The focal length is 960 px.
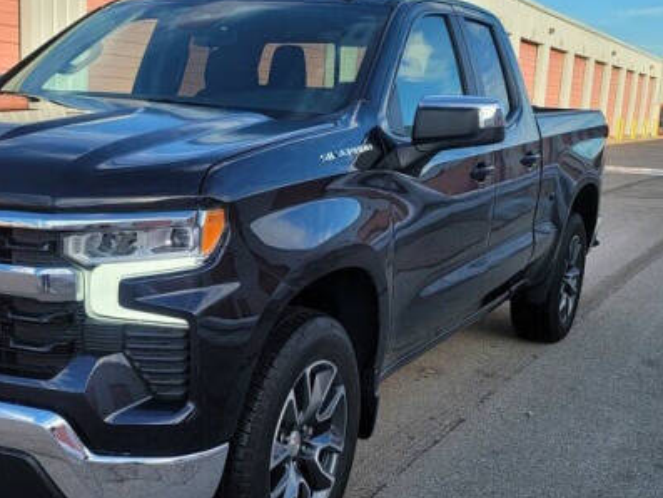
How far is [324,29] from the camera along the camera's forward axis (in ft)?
12.7

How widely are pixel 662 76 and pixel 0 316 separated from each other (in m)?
87.1

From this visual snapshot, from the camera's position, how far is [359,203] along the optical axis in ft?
10.5

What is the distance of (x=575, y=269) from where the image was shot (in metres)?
6.63

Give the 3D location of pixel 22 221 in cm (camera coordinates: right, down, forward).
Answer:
(-75, -7, 227)

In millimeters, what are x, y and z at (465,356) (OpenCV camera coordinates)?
(793, 654, 5922)

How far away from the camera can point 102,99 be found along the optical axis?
3622 mm

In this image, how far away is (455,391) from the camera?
5.17 meters

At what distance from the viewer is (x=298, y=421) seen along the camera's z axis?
2.93 meters

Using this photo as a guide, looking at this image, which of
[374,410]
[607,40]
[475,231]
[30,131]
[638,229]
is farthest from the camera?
[607,40]

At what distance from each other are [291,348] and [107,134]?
81 cm

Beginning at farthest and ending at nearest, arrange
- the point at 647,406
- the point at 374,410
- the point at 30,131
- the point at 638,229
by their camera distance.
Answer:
the point at 638,229, the point at 647,406, the point at 374,410, the point at 30,131

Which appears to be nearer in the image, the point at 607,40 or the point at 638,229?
the point at 638,229

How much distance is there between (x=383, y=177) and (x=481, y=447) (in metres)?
1.56

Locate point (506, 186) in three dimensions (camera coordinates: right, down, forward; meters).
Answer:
(0.83, -0.30, 4.81)

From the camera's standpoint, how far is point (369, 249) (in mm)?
3210

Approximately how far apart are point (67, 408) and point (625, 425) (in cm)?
332

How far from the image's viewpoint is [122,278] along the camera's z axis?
7.57 ft

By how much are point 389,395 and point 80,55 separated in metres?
2.29

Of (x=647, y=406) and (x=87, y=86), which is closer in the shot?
(x=87, y=86)

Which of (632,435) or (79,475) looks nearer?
(79,475)

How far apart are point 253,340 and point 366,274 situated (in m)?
0.80

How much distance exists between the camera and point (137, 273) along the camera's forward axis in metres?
2.32
